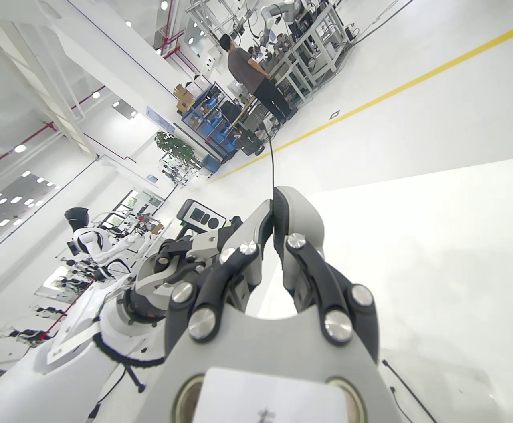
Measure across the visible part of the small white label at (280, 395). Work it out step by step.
Physical size ~ 3.5 cm
Edges: (200, 395), (344, 395)
Apparent size = 344 - 200 = 144 px
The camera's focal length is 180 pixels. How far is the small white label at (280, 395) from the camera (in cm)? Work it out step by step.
Depth = focal length * physical size / apparent size = 180 * 3.5 / 144 = 4.4 cm
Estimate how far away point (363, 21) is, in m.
3.771
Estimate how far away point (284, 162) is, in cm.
261.7
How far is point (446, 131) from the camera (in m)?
1.193
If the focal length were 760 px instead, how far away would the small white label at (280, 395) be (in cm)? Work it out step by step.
Depth = focal length * physical size / apparent size = 760 * 3.5 / 144 = 18.5 cm
